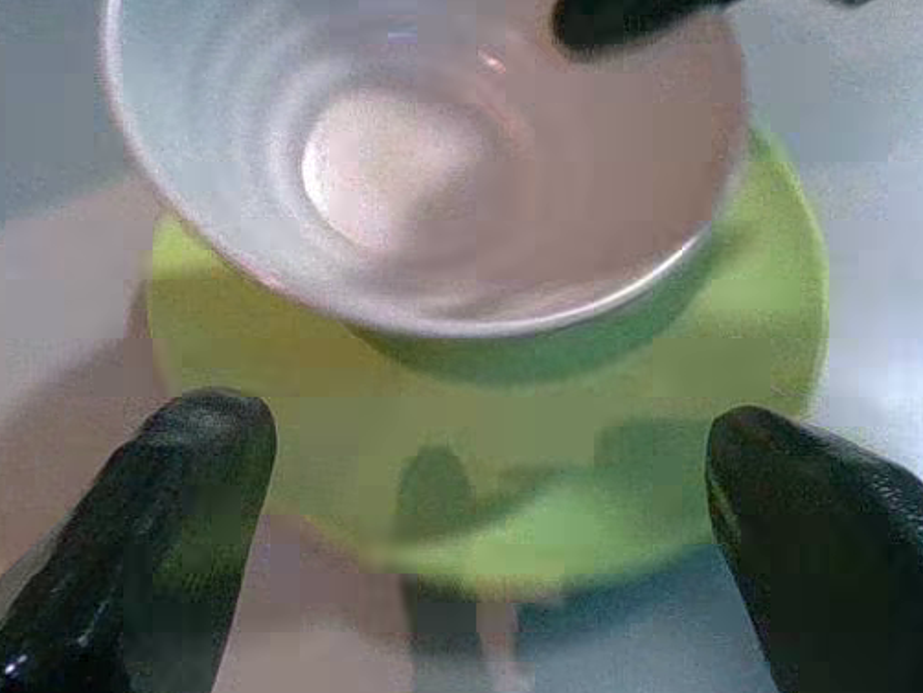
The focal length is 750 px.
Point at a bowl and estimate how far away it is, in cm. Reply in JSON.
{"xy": [357, 105], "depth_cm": 22.5}
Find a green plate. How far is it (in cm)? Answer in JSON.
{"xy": [510, 467], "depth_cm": 19.3}
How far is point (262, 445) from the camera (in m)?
0.10
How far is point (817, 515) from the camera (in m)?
0.07
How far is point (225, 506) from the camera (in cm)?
8.3
